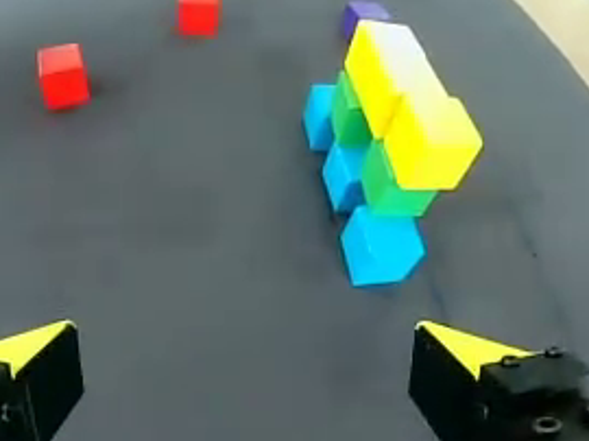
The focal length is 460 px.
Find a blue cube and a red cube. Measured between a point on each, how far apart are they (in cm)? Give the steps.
Blue cube: at (382, 247), depth: about 21.3 cm
Red cube: at (62, 62), depth: about 27.3 cm
Difference in the image plane: about 21.5 cm
Depth difference = 27.3 - 21.3 = 6.0 cm
Distance = sqrt(difference in the image plane^2 + depth difference^2) = sqrt(21.5^2 + 6.0^2) = 22.3 cm
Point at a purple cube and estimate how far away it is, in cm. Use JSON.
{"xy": [358, 9], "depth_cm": 36.3}
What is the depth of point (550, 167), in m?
0.311
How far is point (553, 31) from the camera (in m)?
2.250
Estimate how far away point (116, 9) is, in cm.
37.5
